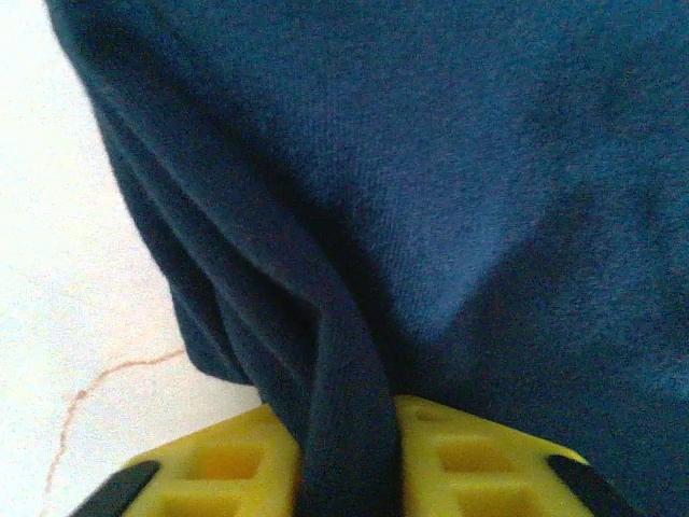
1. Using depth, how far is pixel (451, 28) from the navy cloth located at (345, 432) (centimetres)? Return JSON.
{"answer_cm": 7.0}
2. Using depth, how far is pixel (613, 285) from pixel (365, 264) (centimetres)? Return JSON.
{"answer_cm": 5.1}
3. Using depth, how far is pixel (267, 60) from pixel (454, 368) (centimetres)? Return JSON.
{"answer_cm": 6.8}
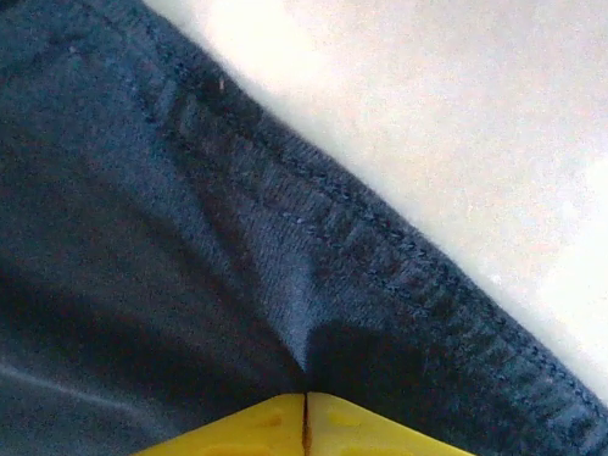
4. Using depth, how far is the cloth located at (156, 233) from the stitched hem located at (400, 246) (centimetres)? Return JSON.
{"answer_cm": 4.1}
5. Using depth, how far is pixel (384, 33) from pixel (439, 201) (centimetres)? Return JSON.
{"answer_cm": 2.5}
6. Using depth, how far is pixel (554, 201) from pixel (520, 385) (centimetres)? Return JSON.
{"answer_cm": 3.2}
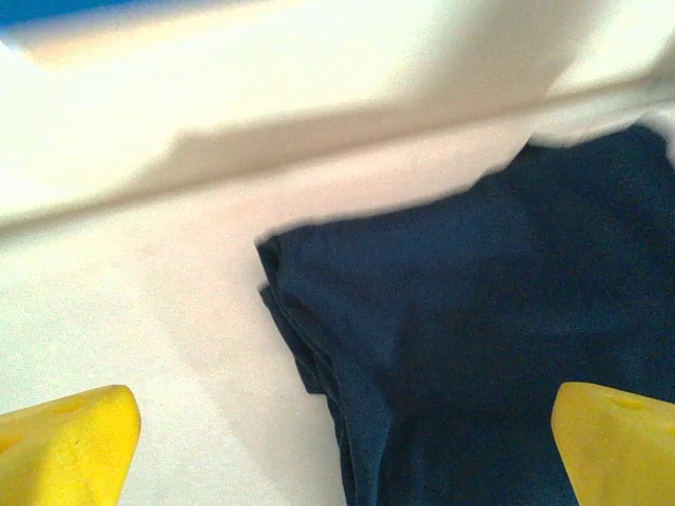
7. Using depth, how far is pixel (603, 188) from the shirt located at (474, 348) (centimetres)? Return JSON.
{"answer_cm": 12.8}
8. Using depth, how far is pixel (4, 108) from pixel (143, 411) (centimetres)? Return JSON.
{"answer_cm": 17.9}
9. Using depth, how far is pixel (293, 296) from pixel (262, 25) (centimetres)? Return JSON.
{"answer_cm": 13.7}
